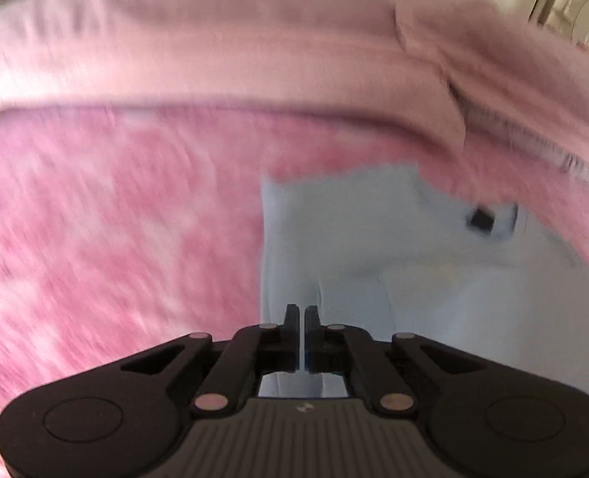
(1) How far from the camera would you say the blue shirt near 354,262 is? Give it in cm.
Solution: 26.0
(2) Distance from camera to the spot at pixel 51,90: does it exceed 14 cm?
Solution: yes
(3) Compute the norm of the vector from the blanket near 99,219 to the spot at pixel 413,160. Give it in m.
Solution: 0.365
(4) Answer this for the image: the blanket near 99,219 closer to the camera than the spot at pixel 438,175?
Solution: yes
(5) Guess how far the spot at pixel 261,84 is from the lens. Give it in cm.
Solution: 33.6
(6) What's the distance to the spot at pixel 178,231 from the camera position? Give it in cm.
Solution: 25.5
